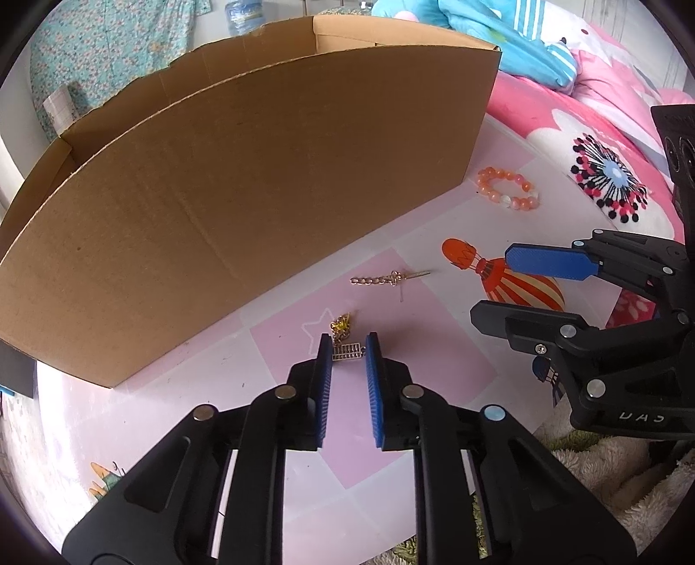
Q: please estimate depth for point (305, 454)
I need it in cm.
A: Somewhere near 10.1 cm.
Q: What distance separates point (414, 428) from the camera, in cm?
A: About 6.7 cm.
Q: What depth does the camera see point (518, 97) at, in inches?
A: I'd estimate 9.4 in.
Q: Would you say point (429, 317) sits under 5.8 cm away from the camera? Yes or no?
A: No
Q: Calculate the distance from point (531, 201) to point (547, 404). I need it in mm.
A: Roughly 149 mm.
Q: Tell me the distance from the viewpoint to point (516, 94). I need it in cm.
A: Estimated at 24.1 cm.
